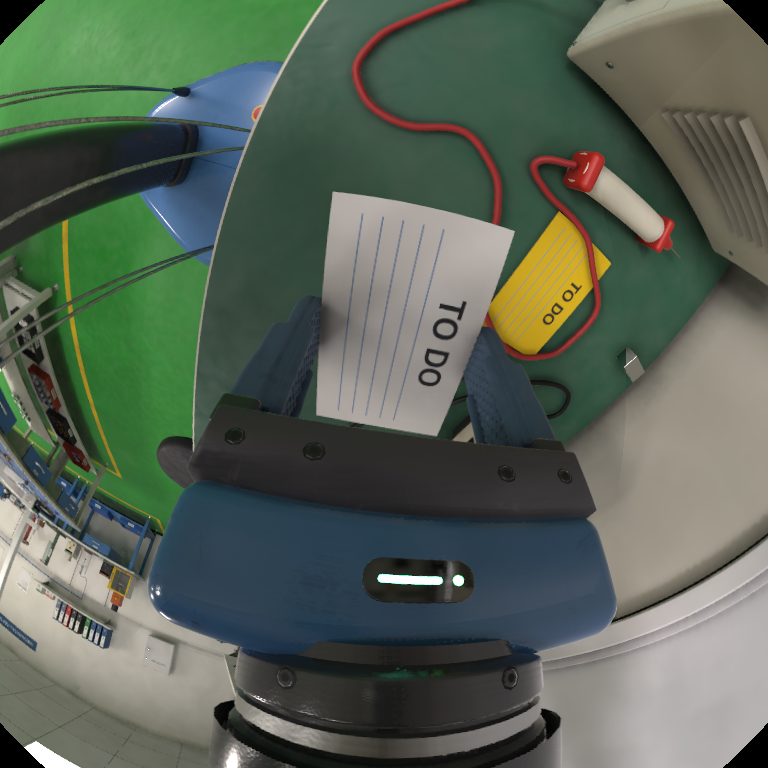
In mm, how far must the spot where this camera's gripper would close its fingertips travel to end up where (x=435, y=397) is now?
43

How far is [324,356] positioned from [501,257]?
9.9cm

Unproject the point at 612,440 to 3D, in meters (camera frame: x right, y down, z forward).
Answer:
(0.296, 0.073, 0.320)

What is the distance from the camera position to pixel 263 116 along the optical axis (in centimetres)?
15.5

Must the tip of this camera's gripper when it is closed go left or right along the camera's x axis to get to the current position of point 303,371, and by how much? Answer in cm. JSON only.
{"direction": "left", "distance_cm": 3.9}

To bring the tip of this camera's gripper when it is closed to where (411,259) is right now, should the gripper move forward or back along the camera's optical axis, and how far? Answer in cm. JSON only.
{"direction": "back", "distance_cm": 2.9}

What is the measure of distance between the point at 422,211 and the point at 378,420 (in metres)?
0.12

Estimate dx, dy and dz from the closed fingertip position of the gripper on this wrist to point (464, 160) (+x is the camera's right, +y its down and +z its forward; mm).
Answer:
(52, -138, 27)

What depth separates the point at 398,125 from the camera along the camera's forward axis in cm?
16.1

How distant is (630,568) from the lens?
220 millimetres

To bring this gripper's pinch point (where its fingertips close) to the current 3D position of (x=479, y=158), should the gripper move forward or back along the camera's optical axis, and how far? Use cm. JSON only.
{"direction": "forward", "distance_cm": 2.5}

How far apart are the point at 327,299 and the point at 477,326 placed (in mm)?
71

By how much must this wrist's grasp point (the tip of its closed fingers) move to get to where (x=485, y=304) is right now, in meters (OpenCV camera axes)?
(0.040, -0.012, -0.019)

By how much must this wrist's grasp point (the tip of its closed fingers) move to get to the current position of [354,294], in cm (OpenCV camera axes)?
(-2.0, -1.6, -1.6)

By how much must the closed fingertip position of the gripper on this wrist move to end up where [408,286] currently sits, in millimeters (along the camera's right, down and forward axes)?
(4, -18, -21)

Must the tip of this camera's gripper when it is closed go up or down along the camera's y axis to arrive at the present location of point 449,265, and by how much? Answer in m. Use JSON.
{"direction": "up", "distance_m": 0.026}

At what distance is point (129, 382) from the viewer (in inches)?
53.42

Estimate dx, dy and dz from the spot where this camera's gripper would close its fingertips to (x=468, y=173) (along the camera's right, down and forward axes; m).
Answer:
(0.056, -0.130, 0.034)

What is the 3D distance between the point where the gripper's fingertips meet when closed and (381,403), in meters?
0.04

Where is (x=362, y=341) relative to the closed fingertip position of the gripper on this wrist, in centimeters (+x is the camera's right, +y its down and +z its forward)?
(-1.7, 0.4, -0.1)
